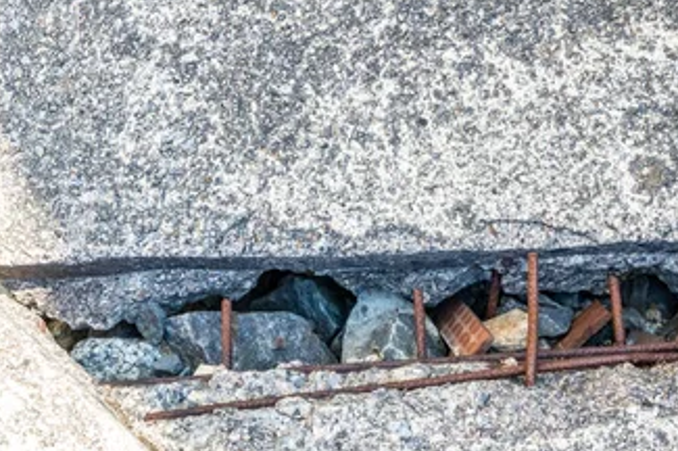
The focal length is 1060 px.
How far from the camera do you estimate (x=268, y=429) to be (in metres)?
1.84

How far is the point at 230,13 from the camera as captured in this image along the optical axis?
2.06 metres

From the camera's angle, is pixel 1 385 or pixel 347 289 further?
pixel 347 289

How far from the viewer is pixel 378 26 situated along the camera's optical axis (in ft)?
6.62

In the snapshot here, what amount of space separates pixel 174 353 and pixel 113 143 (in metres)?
0.41

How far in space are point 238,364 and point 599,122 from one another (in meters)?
0.82

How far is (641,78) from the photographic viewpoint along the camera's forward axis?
1.96 metres

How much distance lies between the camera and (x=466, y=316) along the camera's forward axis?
2023 millimetres

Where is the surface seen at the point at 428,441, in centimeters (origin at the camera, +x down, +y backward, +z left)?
(37, -179, -15)

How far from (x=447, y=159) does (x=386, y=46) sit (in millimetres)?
250

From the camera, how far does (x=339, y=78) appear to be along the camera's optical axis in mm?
1993

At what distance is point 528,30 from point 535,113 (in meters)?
0.17

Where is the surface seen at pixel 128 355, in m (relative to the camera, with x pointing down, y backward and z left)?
(0.25, -2.04, 0.40)

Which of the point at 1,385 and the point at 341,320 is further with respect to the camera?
the point at 341,320

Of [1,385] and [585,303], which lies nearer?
[1,385]

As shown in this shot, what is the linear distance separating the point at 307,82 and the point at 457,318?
53 centimetres

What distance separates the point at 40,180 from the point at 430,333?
0.77 meters

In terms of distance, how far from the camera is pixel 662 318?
81.2 inches

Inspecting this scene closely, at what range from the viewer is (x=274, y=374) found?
193cm

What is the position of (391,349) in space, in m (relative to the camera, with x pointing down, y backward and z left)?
(0.24, -2.00, -0.10)

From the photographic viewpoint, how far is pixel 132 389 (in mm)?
1947
